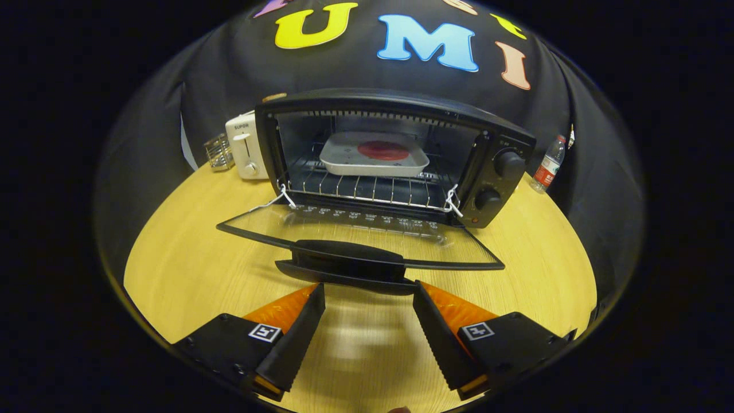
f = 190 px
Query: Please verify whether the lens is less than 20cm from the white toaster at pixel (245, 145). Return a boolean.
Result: False
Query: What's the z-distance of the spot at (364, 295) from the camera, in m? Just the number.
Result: 0.168
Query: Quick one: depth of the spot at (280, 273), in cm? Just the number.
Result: 17.5
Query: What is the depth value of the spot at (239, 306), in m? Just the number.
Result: 0.131
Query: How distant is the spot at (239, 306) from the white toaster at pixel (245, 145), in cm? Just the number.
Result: 27.9
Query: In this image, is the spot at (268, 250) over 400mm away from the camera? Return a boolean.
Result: False
